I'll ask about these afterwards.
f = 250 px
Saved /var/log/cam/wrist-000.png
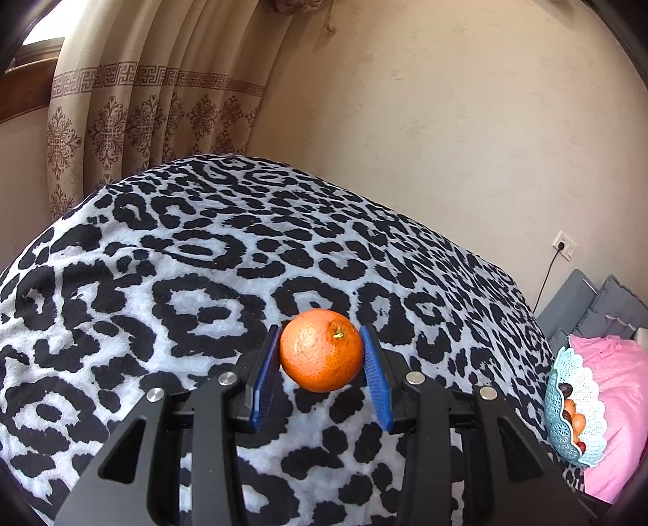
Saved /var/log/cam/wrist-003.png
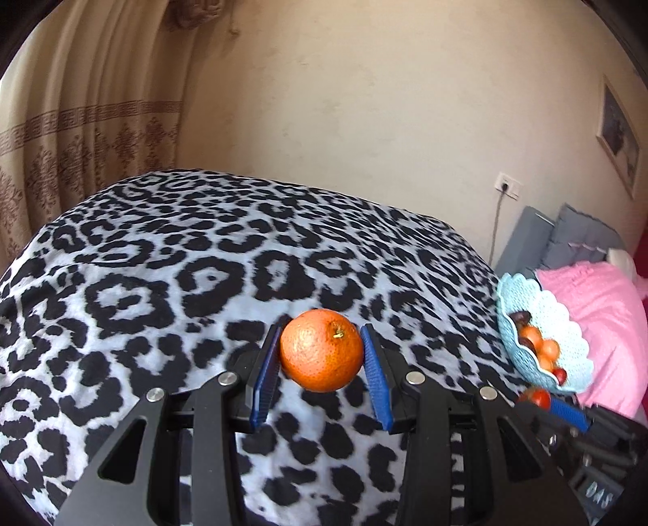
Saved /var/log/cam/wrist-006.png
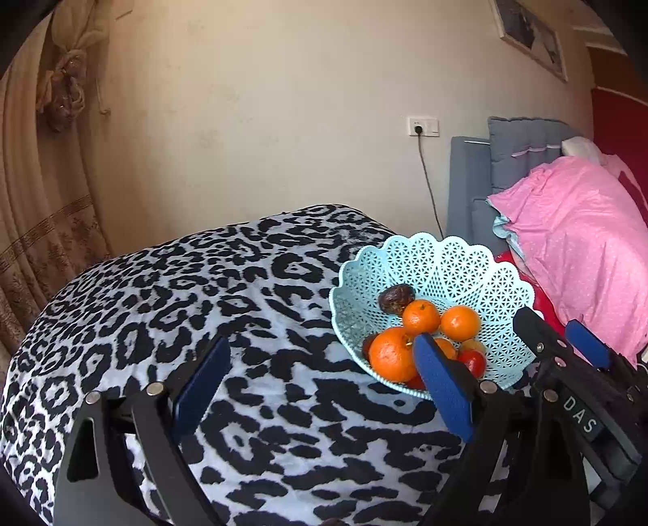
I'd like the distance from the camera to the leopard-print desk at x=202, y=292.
That's 0.32 m.
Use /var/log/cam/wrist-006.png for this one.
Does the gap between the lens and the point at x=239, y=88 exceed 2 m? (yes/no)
no
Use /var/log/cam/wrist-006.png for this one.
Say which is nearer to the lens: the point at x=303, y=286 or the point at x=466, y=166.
Closer: the point at x=303, y=286
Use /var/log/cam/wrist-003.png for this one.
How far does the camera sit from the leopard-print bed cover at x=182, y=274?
Looks like 0.22 m.
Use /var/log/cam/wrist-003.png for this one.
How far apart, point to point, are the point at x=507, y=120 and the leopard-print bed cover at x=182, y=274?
Looks like 1.35 m.
